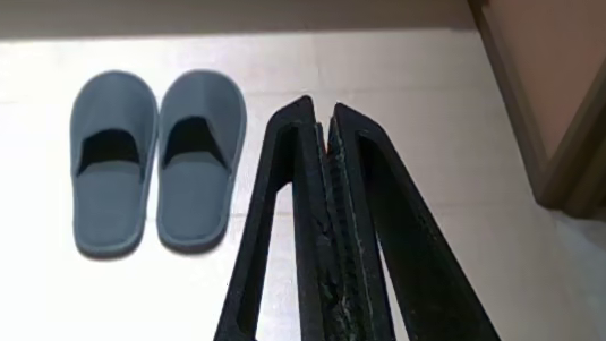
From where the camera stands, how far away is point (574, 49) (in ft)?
2.76

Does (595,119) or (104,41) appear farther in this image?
(104,41)

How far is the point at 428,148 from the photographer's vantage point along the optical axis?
95.9 centimetres

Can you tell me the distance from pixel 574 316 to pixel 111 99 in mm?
599

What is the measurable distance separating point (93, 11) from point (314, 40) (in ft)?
1.09

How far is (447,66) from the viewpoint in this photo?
1054mm

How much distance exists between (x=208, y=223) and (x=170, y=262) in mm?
63

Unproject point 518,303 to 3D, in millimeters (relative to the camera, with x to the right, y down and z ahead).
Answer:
(238, 147, 830)

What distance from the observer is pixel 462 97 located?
3.341 ft

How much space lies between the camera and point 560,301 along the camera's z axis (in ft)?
2.75

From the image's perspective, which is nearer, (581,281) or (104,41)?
(581,281)

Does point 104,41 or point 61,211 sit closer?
point 61,211

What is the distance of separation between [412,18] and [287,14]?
0.19 metres

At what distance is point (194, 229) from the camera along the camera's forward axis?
84.1 centimetres

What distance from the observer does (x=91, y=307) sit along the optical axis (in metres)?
0.79

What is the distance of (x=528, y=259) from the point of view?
2.847 feet

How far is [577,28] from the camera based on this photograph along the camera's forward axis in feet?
2.73

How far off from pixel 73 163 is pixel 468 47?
58.8 centimetres

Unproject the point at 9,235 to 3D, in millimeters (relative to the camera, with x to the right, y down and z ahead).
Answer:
(-341, 75, 830)

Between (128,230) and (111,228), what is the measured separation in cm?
2.0

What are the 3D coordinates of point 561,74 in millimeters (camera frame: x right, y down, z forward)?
(303, -114, 873)
